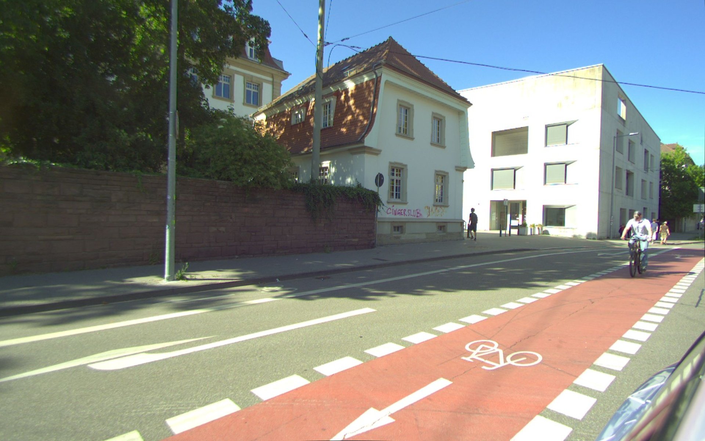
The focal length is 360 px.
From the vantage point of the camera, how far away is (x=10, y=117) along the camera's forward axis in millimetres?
9835

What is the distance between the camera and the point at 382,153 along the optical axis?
17.2 meters

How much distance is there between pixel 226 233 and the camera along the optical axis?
11.2m

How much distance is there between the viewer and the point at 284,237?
41.6 feet

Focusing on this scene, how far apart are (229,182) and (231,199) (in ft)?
1.67

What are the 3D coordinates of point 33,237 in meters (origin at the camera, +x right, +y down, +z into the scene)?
(-7.03, 0.46, 8.17)

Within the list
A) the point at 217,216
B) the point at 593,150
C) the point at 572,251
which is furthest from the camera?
the point at 593,150

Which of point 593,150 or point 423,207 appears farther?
point 593,150

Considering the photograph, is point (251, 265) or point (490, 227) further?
point (490, 227)

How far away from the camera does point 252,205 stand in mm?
11803

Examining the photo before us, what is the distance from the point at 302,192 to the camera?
43.1ft

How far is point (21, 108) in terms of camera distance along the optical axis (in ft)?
34.6

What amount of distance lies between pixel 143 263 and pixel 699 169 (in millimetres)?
68012

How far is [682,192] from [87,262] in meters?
66.5

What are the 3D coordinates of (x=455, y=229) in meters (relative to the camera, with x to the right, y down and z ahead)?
(6.41, 0.73, 21.62)

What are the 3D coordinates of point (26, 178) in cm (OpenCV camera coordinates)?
(-711, -81, 806)

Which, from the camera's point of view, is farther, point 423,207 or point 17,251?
point 423,207

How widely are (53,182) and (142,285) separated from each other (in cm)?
347

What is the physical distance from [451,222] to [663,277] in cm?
1176

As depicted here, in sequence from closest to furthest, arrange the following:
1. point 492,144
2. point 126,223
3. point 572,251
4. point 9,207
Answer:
1. point 9,207
2. point 126,223
3. point 572,251
4. point 492,144

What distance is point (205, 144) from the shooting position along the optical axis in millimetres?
11827

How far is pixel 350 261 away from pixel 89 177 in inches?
287

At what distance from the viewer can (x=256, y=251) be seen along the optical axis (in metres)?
12.0
